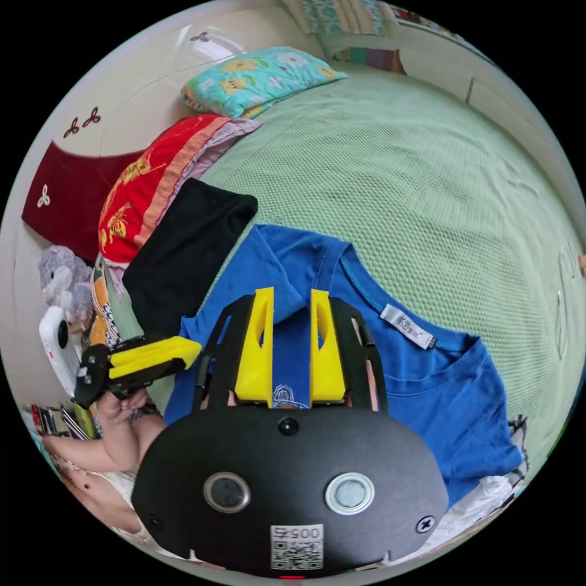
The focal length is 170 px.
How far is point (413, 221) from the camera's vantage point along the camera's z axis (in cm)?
17.7

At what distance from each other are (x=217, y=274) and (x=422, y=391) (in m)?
0.31

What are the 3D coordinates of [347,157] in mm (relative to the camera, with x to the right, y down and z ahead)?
(87, -236, 225)

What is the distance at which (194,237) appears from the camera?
259 millimetres

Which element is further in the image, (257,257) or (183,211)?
(183,211)

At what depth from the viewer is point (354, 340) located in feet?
0.26

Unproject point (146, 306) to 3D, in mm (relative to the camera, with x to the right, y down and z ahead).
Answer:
(-296, 19, 262)

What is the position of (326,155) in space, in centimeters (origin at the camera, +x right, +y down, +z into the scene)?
(5.5, -24.9, 23.8)

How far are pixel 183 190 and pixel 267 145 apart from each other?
20.6 cm

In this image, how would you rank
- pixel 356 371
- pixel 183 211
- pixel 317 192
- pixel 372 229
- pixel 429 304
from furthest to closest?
pixel 183 211 > pixel 317 192 > pixel 372 229 > pixel 429 304 > pixel 356 371

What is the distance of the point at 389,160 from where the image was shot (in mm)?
201

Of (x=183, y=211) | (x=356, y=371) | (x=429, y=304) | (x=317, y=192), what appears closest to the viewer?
(x=356, y=371)

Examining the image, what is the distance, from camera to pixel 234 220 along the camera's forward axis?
0.772 ft

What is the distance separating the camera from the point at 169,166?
282 millimetres

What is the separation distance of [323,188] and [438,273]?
0.20m

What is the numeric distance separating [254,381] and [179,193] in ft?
1.31

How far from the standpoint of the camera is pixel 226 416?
46 mm

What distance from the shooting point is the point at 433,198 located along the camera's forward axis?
6.79 inches

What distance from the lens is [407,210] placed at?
180 mm

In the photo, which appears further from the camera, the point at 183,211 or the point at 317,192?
the point at 183,211

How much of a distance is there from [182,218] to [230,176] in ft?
0.45

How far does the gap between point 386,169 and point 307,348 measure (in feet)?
0.93

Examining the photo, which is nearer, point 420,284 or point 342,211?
point 420,284
